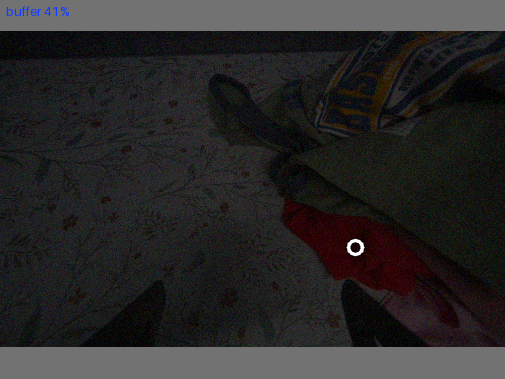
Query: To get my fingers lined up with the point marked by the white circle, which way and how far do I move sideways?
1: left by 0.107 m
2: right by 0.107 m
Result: 2: right by 0.107 m
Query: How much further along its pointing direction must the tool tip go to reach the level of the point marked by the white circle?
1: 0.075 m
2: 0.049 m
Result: 1: 0.075 m
